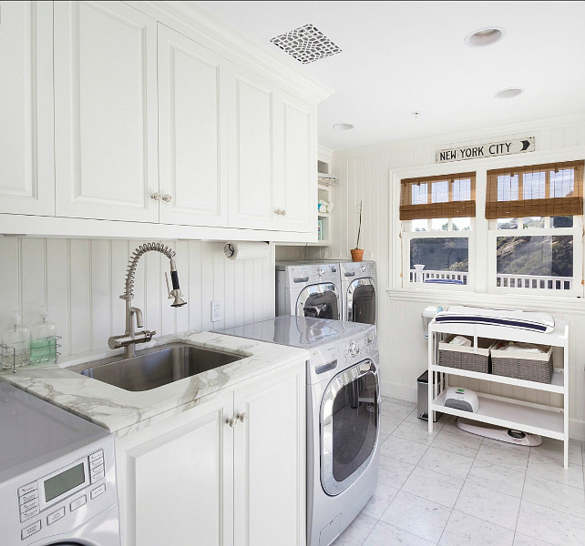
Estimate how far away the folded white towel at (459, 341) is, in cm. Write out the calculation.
Edges: (449, 341), (471, 345)
Physical size ≈ 15.6 cm
Size in the image = √((471 − 449)² + (345 − 341)²) = 22 px
Focal length ≈ 410 px
Depth = focal length × physical size / size in the image = 410 × 15.6 / 22 = 290.7 cm
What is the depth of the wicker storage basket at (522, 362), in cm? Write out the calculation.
Edges: (490, 357), (553, 366)
Physical size ≈ 40.3 cm
Size in the image = √((553 − 490)² + (366 − 357)²) = 64 px
Depth = focal length × physical size / size in the image = 410 × 40.3 / 64 = 258.2 cm
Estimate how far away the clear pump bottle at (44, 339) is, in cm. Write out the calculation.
Edges: (44, 307), (43, 363)
Physical size ≈ 19.7 cm
Size in the image = √((44 − 43)² + (363 − 307)²) = 56 px
Depth = focal length × physical size / size in the image = 410 × 19.7 / 56 = 144.2 cm
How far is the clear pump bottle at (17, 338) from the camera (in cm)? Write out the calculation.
Edges: (15, 311), (15, 372)
Physical size ≈ 20.3 cm
Size in the image = 372 − 311 = 61 px
Depth = focal length × physical size / size in the image = 410 × 20.3 / 61 = 136.4 cm
